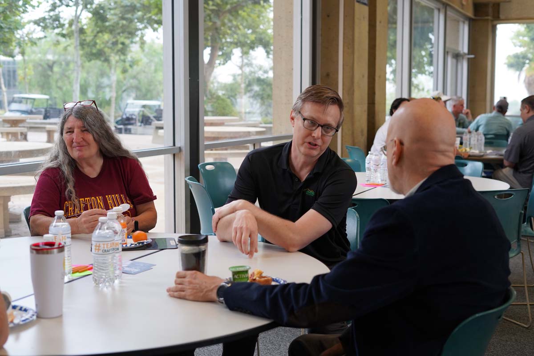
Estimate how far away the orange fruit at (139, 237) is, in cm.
226.8
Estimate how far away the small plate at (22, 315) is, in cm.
142.7
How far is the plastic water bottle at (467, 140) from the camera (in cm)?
735.7
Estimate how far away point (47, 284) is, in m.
1.414
